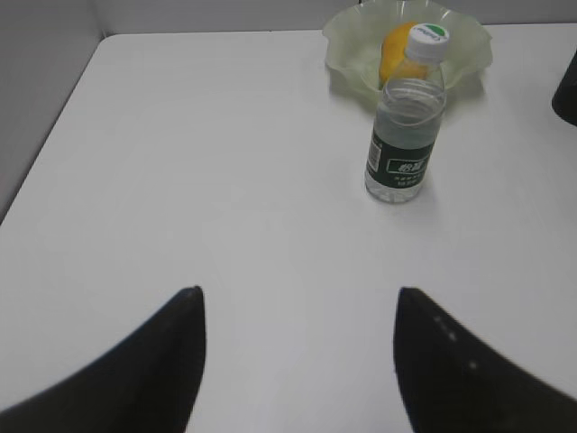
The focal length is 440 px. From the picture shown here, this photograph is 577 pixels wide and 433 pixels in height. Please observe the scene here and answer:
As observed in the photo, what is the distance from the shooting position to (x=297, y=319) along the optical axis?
0.366 m

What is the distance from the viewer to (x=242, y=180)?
0.473 metres

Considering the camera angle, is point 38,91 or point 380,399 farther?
point 38,91

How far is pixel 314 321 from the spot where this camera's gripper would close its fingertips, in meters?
0.254

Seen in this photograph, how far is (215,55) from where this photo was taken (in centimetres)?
64.4

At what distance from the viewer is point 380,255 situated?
0.406 metres

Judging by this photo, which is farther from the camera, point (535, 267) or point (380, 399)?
point (535, 267)

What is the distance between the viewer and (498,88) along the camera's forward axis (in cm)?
57.5

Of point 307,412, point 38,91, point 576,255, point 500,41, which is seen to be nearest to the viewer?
point 307,412

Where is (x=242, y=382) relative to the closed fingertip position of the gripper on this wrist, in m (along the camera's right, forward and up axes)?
(-0.037, 0.214, -0.101)

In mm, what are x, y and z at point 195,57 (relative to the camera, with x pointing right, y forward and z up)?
(-135, 641, 206)

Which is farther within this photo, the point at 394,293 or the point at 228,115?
the point at 228,115

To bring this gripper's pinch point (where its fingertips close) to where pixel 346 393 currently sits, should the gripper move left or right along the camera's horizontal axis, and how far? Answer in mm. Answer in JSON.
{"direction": "right", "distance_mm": 40}

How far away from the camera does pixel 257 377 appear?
33.6 centimetres

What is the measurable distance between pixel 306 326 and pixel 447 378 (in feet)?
0.942

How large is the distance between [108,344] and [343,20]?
18.82 inches

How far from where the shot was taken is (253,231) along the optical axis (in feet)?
1.405

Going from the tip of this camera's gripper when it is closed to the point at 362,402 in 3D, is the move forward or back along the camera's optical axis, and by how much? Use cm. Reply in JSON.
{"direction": "forward", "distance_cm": 20.2}

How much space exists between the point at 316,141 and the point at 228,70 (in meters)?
0.191

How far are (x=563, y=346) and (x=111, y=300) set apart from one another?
1.205 ft

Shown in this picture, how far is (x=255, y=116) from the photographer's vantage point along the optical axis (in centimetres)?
54.7

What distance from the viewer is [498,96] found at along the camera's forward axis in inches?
22.17

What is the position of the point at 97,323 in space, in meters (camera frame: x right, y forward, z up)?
(-0.157, 0.368, -0.102)

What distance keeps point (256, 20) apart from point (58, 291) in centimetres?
47.9

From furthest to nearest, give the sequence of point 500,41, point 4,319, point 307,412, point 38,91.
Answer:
point 500,41
point 38,91
point 4,319
point 307,412

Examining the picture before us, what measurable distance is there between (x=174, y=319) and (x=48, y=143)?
50.2 cm

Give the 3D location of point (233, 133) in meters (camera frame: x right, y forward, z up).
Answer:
(-0.065, 0.525, 0.078)
